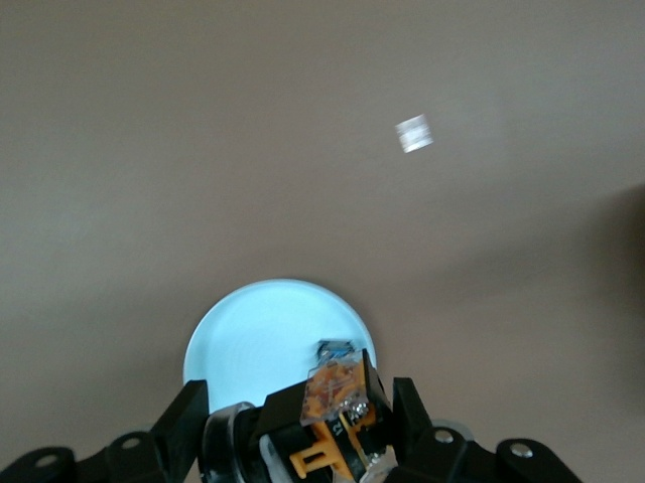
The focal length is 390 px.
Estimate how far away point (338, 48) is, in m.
0.37
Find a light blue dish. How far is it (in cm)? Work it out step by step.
Location: (254, 344)
Edges: (183, 369), (354, 310)
Size in the image = sqrt((354 - 183)^2 + (369 - 310)^2) = 181 px
Real size ≈ 17.3 cm
Depth = focal length * real size / size in the image = 390 * 17.3 / 181 = 37.3 cm
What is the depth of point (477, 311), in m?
0.41
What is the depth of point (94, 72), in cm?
36.0
